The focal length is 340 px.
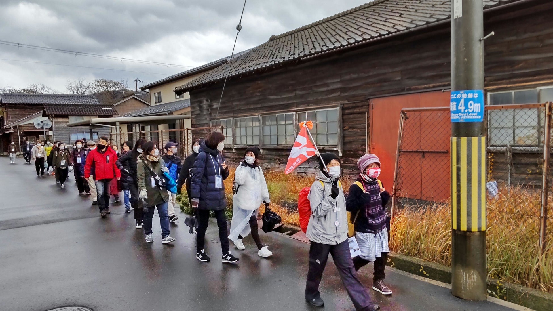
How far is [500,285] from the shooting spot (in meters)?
3.50

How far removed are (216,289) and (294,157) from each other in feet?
5.82

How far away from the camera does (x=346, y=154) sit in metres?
9.31

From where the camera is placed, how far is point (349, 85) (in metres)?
9.13

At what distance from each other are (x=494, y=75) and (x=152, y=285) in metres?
7.03

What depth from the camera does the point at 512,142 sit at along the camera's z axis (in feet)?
20.8

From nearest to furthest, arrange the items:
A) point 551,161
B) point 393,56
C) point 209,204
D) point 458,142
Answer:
point 458,142
point 209,204
point 551,161
point 393,56

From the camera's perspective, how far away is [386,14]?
9844 millimetres

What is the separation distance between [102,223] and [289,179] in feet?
16.3

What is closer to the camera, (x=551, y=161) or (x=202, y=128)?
(x=551, y=161)

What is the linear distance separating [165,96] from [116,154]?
747 inches

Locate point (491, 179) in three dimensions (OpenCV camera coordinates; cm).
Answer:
(375, 41, 586)

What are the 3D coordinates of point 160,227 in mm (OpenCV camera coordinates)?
(-2354, 1458, 6820)

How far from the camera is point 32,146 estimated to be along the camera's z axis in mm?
32344

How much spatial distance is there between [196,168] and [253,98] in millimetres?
8166

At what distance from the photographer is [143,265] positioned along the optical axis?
4.72 metres

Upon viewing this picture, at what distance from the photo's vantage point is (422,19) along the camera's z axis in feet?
24.6

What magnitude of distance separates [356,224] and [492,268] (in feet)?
5.24

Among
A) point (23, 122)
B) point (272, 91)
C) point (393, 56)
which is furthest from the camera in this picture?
point (23, 122)

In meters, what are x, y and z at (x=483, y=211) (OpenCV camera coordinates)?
(2.03, 0.55, 3.30)

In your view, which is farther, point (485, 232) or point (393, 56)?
point (393, 56)

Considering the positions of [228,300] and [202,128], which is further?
[202,128]

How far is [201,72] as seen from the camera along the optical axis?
23656mm
